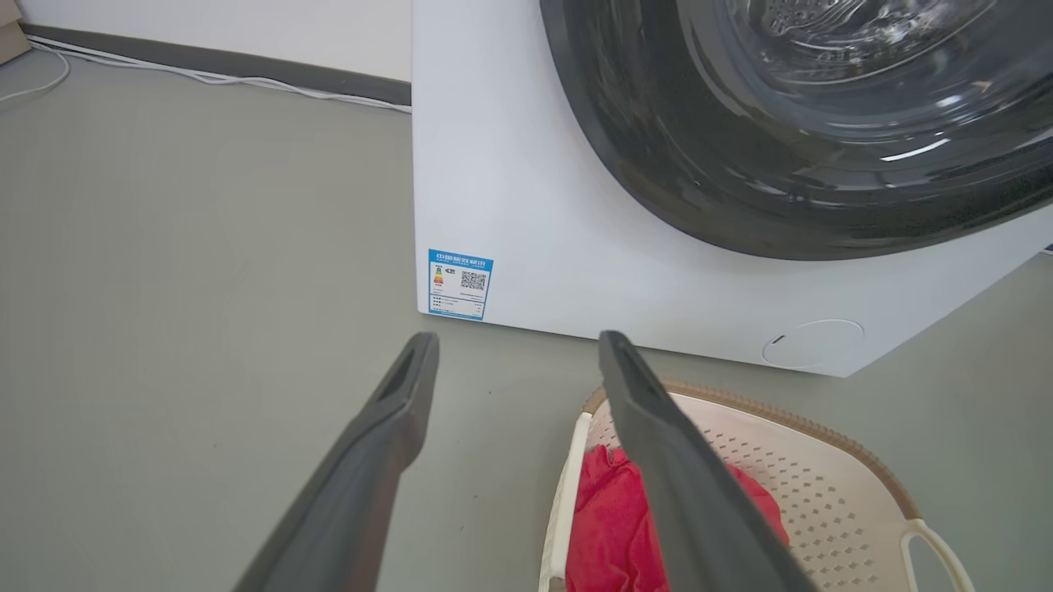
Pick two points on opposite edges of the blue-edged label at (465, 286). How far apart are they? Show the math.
Physical size ≈ 6.5 cm
Opposite edges: (429, 281), (488, 290)
Size in the image = sqrt((488 - 429)^2 + (290 - 281)^2) = 60 px
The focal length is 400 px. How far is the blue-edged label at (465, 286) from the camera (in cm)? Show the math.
Depth = focal length * physical size / size in the image = 400 * 6.5 / 60 = 43.3 cm
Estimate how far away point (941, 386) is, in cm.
58.2
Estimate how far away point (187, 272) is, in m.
0.495
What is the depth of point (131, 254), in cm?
49.9
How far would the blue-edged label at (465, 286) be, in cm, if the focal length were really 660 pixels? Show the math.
Depth = focal length * physical size / size in the image = 660 * 6.5 / 60 = 71.5 cm
